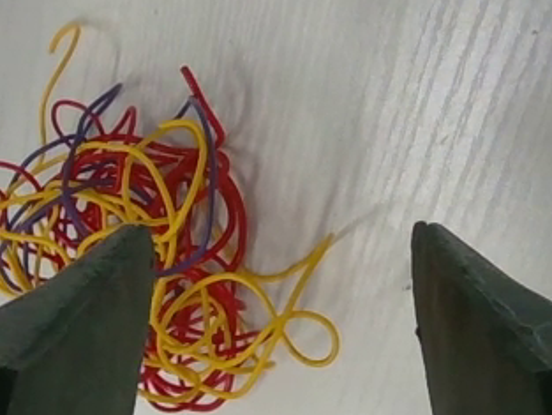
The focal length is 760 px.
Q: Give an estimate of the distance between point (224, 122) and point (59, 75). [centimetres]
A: Straight line: 8.4 centimetres.
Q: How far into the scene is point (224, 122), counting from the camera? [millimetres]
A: Roughly 264 millimetres from the viewpoint.
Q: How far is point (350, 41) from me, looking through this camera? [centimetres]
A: Roughly 23.1 centimetres from the viewpoint.
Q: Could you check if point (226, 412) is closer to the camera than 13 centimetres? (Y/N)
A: N.
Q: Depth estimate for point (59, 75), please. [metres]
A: About 0.304 metres.
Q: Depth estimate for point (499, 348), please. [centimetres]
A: I'd estimate 8.9 centimetres.
